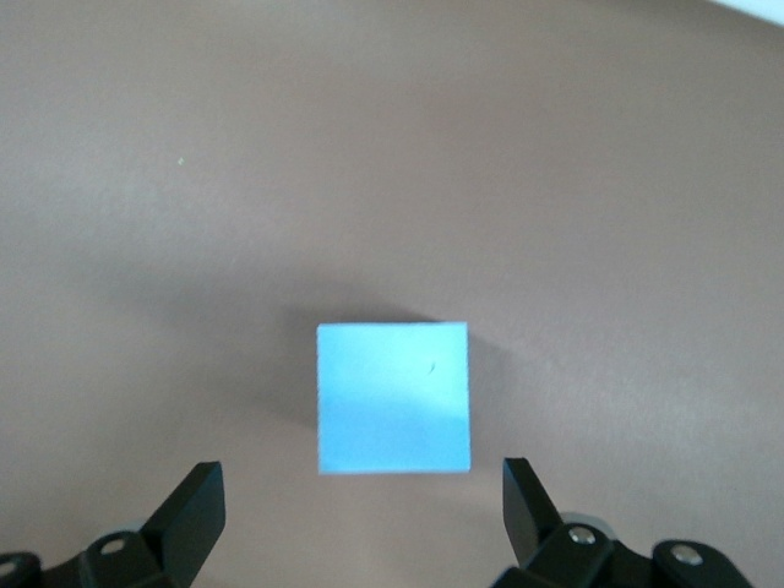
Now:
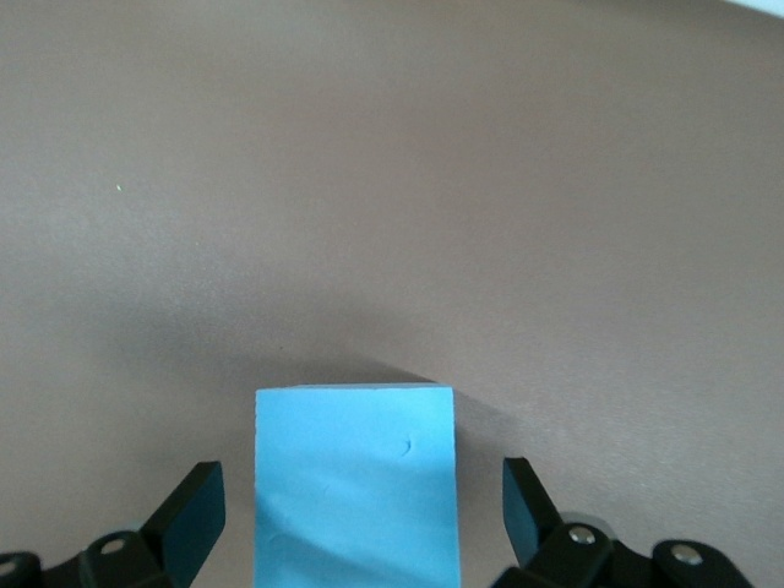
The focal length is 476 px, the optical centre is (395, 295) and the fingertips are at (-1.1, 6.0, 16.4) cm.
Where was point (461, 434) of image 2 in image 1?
[471, 363]
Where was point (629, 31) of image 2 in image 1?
[620, 26]
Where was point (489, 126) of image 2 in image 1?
[495, 110]
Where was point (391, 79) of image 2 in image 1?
[411, 66]
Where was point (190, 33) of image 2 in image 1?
[240, 25]
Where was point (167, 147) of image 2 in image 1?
[220, 126]
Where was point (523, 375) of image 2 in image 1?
[520, 319]
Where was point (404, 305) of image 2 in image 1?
[422, 262]
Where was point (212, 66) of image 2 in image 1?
[259, 55]
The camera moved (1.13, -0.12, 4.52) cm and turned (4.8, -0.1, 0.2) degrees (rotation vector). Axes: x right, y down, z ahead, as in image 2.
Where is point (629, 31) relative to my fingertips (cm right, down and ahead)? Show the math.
In image 1: (620, 26)
Lens distortion: small
With the camera's turn undone = (620, 26) rotated by (-4.8, 0.1, -0.2) degrees = (611, 75)
Parallax in y = 75 - 31 = 44 px
Pixels from centre = 75 - 295 = -220 px
Depth = (focal length * move down - pixels from centre * move ahead) / parallax = (476 * (-0.12) - (-220) * 4.52) / 44 = (-57.12 - (-994.4)) / 44 = 937.28 / 44 = 21.3 cm
Right of the camera ~ 10.6 cm
Down from the camera ~ -12.0 cm
Offset = (right, down, depth) - fingertips = (10.6, -12.0, 21.3) - (-1.1, 6.0, 16.4) = (11.7, -18.0, 4.9) cm
Would the fingertips close on that exact spot? no
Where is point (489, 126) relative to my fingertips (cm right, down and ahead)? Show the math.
In image 1: (495, 110)
Lens distortion: small
With the camera's turn undone = (495, 110) rotated by (-4.8, 0.1, -0.2) degrees = (492, 154)
Parallax in y = 154 - 126 = 28 px
Pixels from centre = 154 - 295 = -141 px
Depth = (focal length * move down - pixels from centre * move ahead) / parallax = (476 * (-0.12) - (-141) * 4.52) / 28 = (-57.12 - (-637.32)) / 28 = 580.2 / 28 = 20.7 cm
Right of the camera = (x - centre x) * depth / focal length = (489 - 395) * 20.7 / 476 = 4.1 cm
Down from the camera = (y - centre y) * depth / focal length = (126 - 295) * 20.7 / 476 = -7.3 cm
Offset = (right, down, depth) - fingertips = (4.1, -7.3, 20.7) - (-1.1, 6.0, 16.4) = (5.2, -13.3, 4.3) cm
Would the fingertips close on that exact spot? no
